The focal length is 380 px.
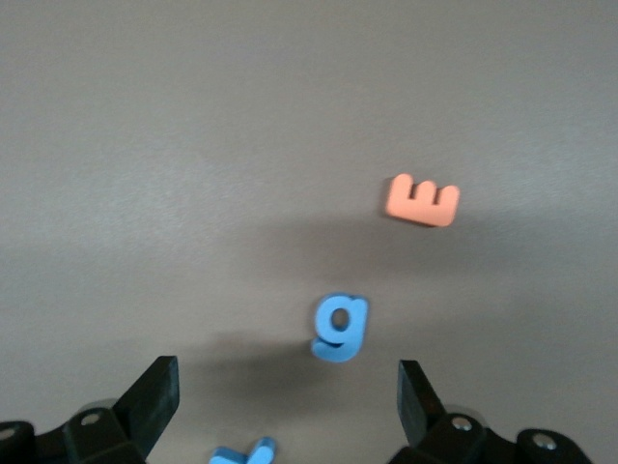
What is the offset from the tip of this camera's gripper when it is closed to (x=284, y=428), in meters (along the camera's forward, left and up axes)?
(0.027, 0.004, -0.037)

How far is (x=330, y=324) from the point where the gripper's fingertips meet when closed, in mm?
33

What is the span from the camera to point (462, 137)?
187mm

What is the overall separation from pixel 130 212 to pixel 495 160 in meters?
0.185

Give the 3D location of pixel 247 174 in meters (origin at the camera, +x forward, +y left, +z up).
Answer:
(0.186, 0.032, 0.031)

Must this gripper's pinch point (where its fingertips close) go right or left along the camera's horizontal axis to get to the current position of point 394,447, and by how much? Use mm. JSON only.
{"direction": "right", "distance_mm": 53}

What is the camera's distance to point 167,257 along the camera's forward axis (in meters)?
0.187

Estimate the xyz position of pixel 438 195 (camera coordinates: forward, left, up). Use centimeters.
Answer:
(18.2, -6.2, 2.0)

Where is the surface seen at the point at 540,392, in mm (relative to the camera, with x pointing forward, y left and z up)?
(193, -119, -81)

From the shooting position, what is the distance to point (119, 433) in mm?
97

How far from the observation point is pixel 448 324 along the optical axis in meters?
0.191

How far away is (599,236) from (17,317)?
0.298m

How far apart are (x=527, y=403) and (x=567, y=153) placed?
0.130 metres

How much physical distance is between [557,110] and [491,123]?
0.114 feet

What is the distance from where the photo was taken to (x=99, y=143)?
0.184m

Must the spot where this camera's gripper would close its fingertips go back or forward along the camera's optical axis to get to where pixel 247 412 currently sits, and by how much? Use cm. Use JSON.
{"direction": "forward", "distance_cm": 2.6}

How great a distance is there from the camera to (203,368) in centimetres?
18.9

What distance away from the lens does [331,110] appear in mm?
186

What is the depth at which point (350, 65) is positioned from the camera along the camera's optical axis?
185 millimetres

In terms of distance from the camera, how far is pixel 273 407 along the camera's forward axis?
7.50 inches

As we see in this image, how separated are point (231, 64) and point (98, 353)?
0.159m

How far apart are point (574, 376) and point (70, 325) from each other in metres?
0.260
